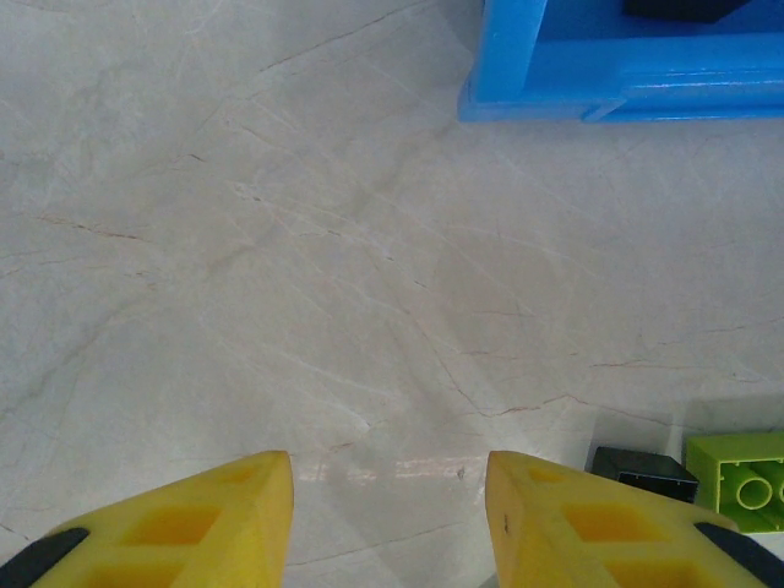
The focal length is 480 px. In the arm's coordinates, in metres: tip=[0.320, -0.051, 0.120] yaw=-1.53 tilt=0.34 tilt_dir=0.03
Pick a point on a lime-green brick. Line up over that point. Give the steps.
Lime-green brick: at (739, 468)
Where the gripper would land: (385, 354)
Offset right in the image ≈ 0.136 m
Offset up in the image ≈ -0.042 m
Image right, in the arm's axes = (cos(yaw), sin(yaw)) = (cos(-1.53), sin(-1.53)) = (0.041, -0.999)
Image up, in the arm's axes = (-sin(yaw), cos(yaw)) = (0.999, 0.041)
Move = offset right × image right + offset up × image up = 0.136 × (0.041, -0.999) + (-0.042) × (0.999, 0.041) = (-0.036, -0.138) m
New position = tip + move = (0.320, -0.051) + (-0.036, -0.138) = (0.284, -0.189) m
Length of the move = √((-0.036)² + (-0.138)²) = 0.143 m
Lined up to begin with (within 0.02 m)? 0.143 ≥ 0.02, so no
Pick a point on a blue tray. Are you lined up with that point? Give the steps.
Blue tray: at (556, 58)
Where the gripper would land: (385, 354)
Offset right in the image ≈ 0.045 m
Offset up in the image ≈ 0.093 m
Image right, in the arm's axes = (cos(yaw), sin(yaw)) = (cos(-1.53), sin(-1.53)) = (0.041, -0.999)
Image up, in the arm's axes = (-sin(yaw), cos(yaw)) = (0.999, 0.041)
Move = offset right × image right + offset up × image up = 0.045 × (0.041, -0.999) + 0.093 × (0.999, 0.041) = (0.095, -0.041) m
New position = tip + move = (0.320, -0.051) + (0.095, -0.041) = (0.415, -0.092) m
Length of the move = √(0.095² + (-0.041)²) = 0.103 m
Lined up (within 0.02 m)? 0.103 ≥ 0.02, so no
